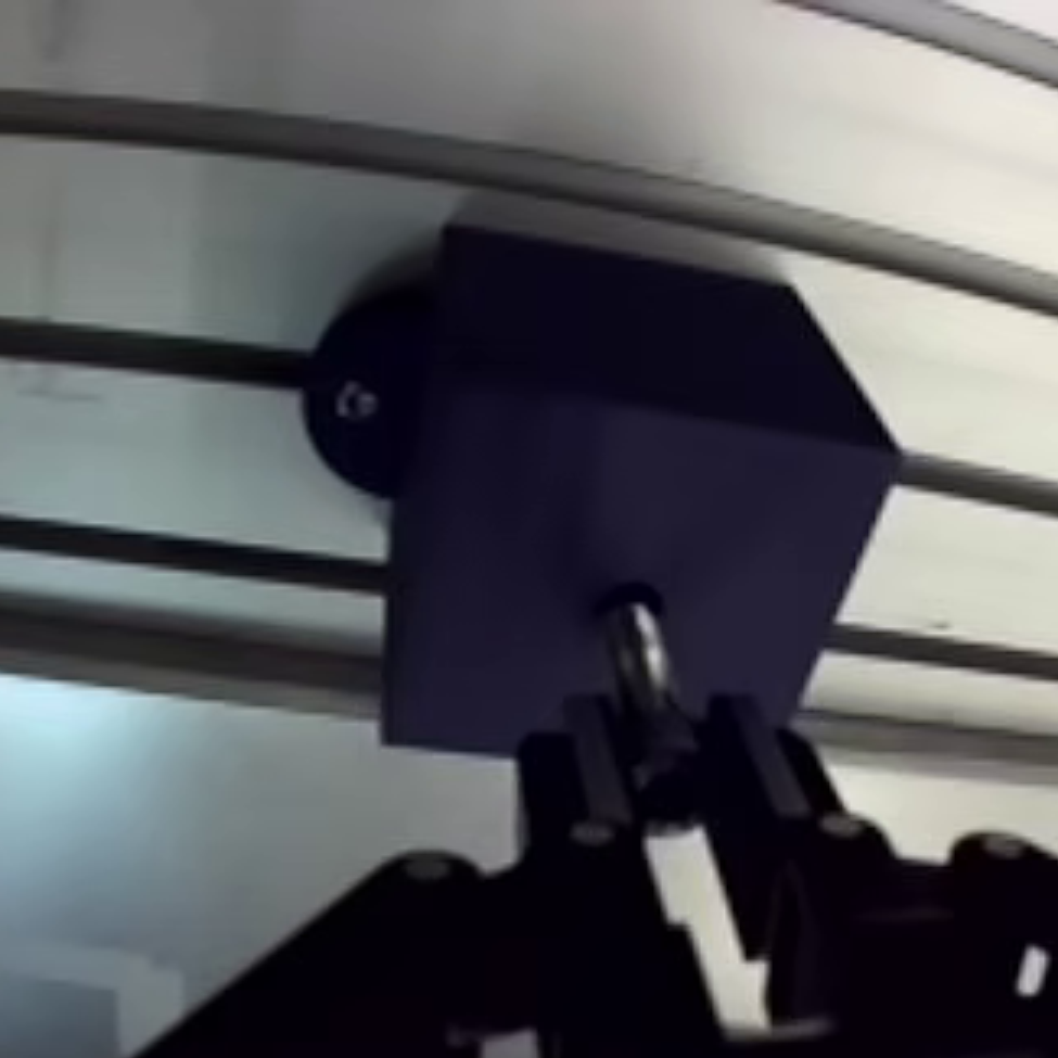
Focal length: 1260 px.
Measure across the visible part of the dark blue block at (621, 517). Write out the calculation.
Actual span: about 7.6 cm
Edge pixels: (409, 482), (859, 558)
Span in the image = sqrt((859 - 409)^2 + (558 - 482)^2) = 456 px
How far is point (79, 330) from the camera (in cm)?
25.6
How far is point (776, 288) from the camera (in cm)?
24.0
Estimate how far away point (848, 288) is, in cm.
24.6
